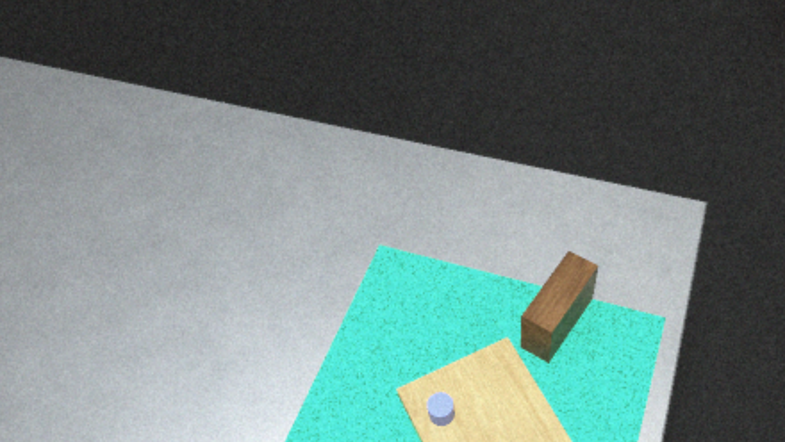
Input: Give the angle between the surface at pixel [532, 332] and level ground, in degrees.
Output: about 89 deg
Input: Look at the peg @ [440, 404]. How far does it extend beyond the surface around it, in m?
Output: about 0.02 m
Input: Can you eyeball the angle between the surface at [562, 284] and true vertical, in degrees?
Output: about 90 deg
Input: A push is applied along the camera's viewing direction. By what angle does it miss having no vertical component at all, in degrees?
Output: about 52 deg
